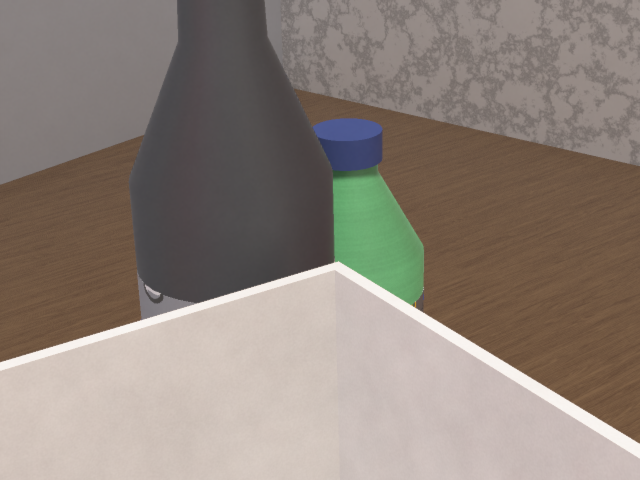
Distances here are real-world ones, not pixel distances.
**Question:** What's the spatial distance between the spot at (485,278) and the spot at (209,136)?
**Answer:** 242.4 cm

**Question:** From the camera, how far is the spot at (376,262)?
**Answer:** 50.8 cm

**Question:** What's the range from the camera to the spot at (274,332)?
**Answer:** 40.8 cm

**Question:** Depth to the spot at (209,136), please.
**Answer:** 42.1 cm

**Question:** What's the straight distance from the spot at (319,132) over to the spot at (283,73)?
**Answer:** 7.5 cm

**Question:** Of the spot at (283,73) and the spot at (485,278), which one is farther from the camera?
**Answer:** the spot at (485,278)

**Question:** How far is the spot at (319,132) from me, looking through this camera?
**Answer:** 51.0 cm

